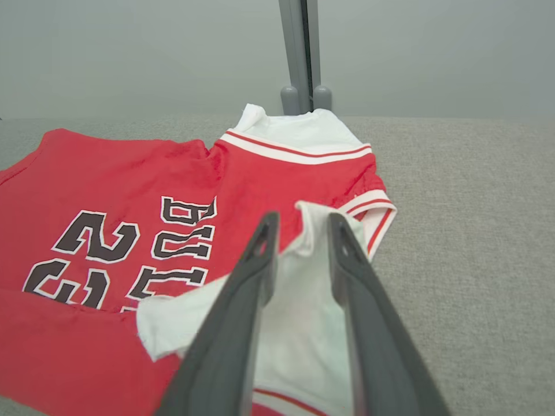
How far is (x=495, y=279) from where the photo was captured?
17.5cm

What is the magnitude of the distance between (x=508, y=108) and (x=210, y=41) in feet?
1.913

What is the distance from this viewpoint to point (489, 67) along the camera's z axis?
0.441 meters

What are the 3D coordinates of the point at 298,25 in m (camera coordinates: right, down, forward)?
(0.036, -0.322, 0.490)

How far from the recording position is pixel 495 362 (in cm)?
14.9

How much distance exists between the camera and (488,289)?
172mm

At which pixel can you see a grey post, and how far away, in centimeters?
[300,51], 52.3 centimeters

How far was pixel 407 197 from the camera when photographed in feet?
0.741

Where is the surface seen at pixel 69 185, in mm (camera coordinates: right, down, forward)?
(-212, -23, 305)

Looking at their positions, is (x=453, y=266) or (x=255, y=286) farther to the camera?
(x=453, y=266)

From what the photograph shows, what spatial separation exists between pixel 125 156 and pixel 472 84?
0.565 meters

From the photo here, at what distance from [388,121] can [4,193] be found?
0.424m

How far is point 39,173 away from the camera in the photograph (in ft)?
1.082

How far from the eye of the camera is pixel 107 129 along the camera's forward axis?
0.381 meters

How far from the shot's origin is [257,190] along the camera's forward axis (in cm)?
25.0

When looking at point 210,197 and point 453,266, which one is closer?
point 453,266

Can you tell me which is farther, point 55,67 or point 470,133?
point 55,67

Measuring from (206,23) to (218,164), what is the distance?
1.284 feet
